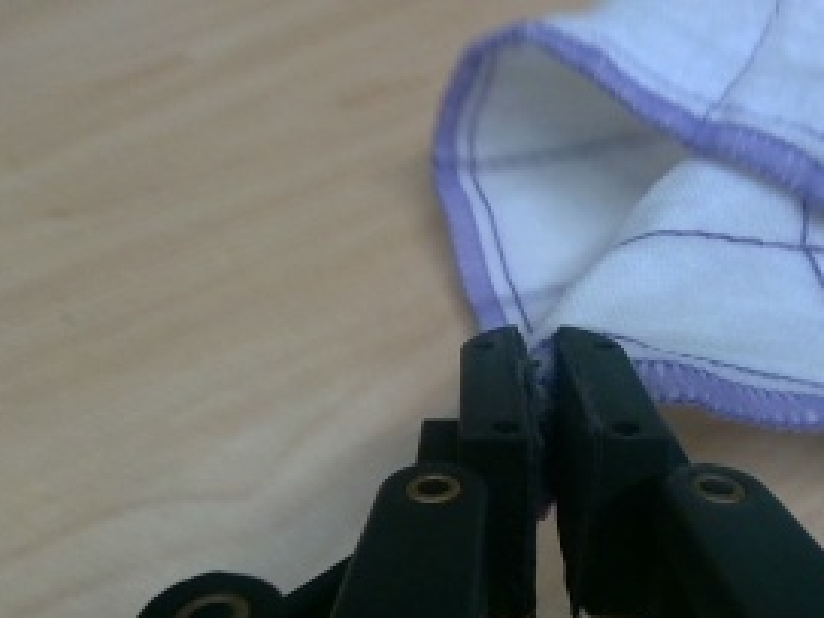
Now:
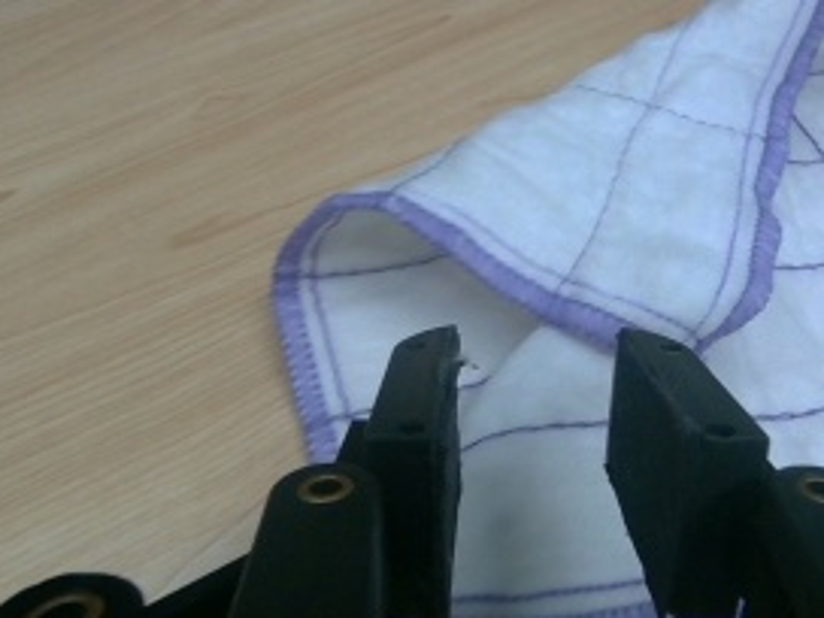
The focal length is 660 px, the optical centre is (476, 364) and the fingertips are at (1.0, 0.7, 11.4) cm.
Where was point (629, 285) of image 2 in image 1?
[790, 106]
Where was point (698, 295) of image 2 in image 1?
out of view
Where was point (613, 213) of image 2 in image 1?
[776, 44]
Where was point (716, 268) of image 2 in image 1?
out of view
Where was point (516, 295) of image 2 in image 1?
[660, 119]
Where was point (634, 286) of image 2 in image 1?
[796, 107]
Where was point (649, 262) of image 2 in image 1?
[814, 84]
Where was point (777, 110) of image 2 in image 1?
out of view
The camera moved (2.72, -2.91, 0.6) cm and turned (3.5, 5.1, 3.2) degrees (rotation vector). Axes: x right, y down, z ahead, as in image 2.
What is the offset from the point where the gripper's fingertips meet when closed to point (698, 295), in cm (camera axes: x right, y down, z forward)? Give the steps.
Same point in image 1: out of view, so can't triangulate
Depth ≈ 15.0 cm
Right of the camera = (x - centre x) × depth / focal length = (698 - 476) × 15.0 / 660 = 5.0 cm
Down from the camera = (y - centre y) × depth / focal length = (295 - 364) × 15.0 / 660 = -1.6 cm
Offset = (right, down, depth) - fingertips = (5.0, -1.6, 15.0) - (1.0, 0.7, 11.4) = (4.0, -2.3, 3.6) cm
If I closed now, would that point be between the fingertips? no
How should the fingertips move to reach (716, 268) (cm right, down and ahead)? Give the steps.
Same point in image 1: out of view, so can't triangulate
Depth ≈ 15.6 cm
Right of the camera = (x - centre x) × depth / focal length = (716 - 476) × 15.6 / 660 = 5.7 cm
Down from the camera = (y - centre y) × depth / focal length = (268 - 364) × 15.6 / 660 = -2.3 cm
Offset = (right, down, depth) - fingertips = (5.7, -2.3, 15.6) - (1.0, 0.7, 11.4) = (4.7, -3.0, 4.2) cm
If I closed now, would that point be between the fingertips? no
